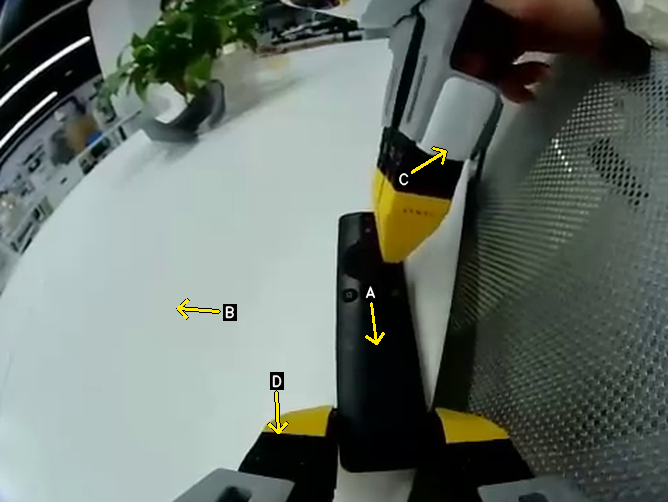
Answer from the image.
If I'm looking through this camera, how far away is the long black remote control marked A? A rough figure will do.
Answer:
Close to 13 cm.
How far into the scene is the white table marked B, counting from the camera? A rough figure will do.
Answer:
Looks like 19 cm.
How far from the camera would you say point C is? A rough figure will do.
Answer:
The camera is 9 cm from point C.
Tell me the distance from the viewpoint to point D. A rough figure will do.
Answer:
It's about 8 cm away.
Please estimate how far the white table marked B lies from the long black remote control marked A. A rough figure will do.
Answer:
They're about 15 cm apart.
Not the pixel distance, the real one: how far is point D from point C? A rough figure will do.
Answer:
Approximately 11 cm.
